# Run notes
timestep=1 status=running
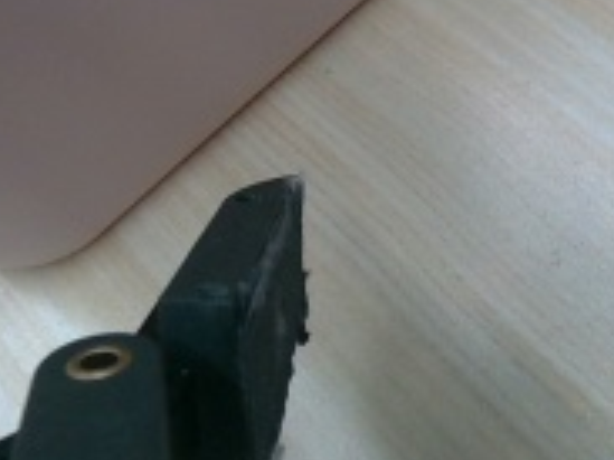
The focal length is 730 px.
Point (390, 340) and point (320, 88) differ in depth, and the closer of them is point (390, 340).
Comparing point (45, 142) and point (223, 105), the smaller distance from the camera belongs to point (45, 142).
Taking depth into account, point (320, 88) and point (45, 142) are 58 millimetres apart.
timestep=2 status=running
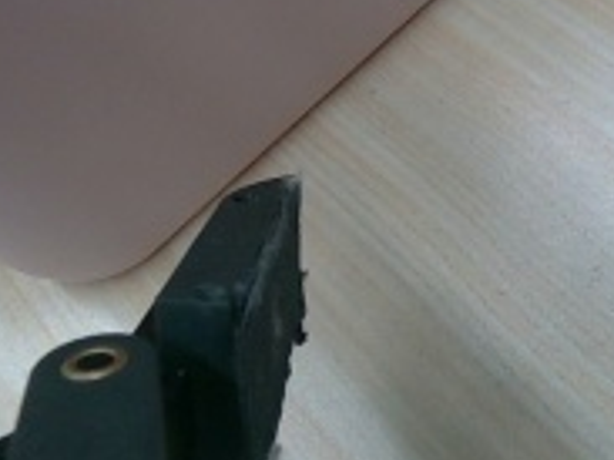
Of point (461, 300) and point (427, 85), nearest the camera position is point (461, 300).
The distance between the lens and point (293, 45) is 143 millimetres.
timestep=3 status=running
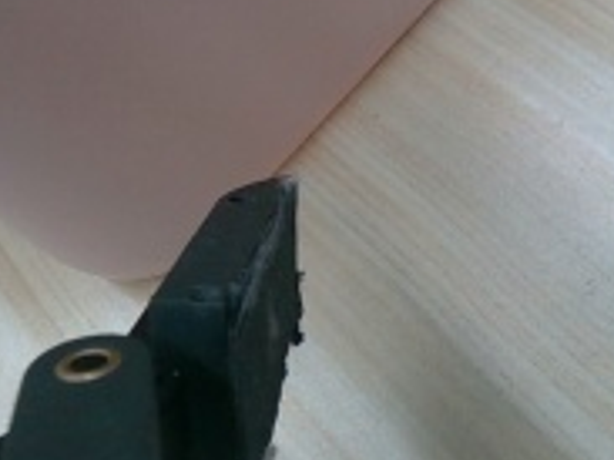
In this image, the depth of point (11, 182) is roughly 107 millimetres.
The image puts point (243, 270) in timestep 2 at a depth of 77 millimetres.
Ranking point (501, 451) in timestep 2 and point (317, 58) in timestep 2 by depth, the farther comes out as point (317, 58) in timestep 2.
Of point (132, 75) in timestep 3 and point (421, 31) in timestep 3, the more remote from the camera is point (421, 31) in timestep 3.
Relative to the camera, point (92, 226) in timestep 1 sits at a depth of 149 millimetres.
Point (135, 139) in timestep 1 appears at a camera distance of 140 millimetres.
